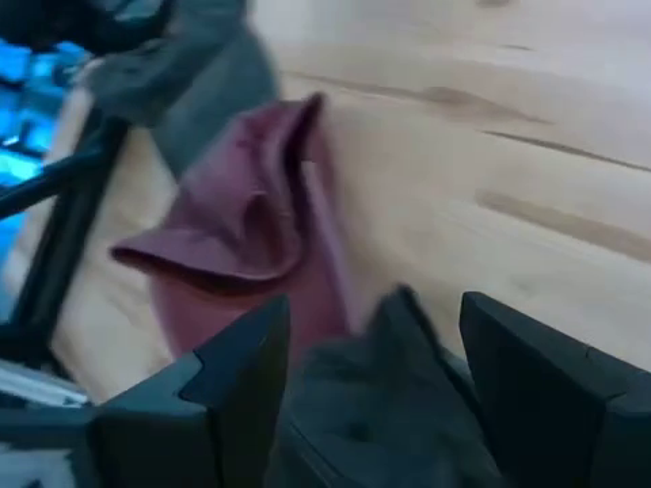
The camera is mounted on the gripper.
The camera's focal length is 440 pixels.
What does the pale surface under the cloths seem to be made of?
Wood
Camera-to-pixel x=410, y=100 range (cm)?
30.4
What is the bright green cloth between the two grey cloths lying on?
The cloth is dark red, not green; it's on a wooden surface.
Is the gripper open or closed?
Open
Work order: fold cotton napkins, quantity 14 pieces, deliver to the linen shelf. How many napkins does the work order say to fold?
14 pieces
